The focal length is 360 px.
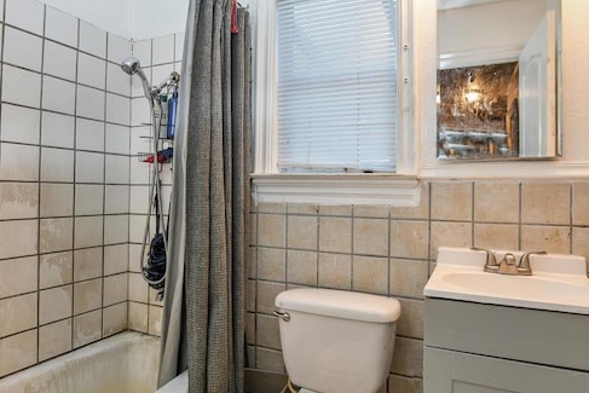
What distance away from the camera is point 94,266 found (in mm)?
1877

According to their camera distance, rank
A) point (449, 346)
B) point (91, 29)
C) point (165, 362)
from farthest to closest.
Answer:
point (91, 29) > point (165, 362) > point (449, 346)

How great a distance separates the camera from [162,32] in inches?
76.9

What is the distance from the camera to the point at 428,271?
1.37 m

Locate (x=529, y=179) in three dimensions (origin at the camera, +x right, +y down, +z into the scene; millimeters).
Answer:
(830, -61, 1227)

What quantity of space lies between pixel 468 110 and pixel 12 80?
1.81 metres

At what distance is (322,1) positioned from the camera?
1.57 metres

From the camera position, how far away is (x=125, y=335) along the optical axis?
6.51 feet

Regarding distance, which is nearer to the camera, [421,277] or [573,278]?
[573,278]

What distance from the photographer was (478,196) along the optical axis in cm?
129

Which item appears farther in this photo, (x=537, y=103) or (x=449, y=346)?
(x=537, y=103)

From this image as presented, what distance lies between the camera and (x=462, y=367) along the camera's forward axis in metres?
0.98

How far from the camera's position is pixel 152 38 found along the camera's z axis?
6.49 ft

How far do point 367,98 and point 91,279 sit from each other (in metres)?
1.59

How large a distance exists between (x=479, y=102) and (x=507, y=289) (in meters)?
0.67

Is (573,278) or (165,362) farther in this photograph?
(165,362)

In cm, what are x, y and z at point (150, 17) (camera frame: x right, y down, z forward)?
(-78, -98, 199)

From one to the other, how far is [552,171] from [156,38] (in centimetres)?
196

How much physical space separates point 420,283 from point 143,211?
4.81ft

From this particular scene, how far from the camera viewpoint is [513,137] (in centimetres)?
124

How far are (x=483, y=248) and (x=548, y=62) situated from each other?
27.3 inches

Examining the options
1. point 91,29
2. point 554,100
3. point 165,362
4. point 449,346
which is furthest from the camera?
point 91,29

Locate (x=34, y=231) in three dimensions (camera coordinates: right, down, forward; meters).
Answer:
(-1.10, 0.15, 1.62)
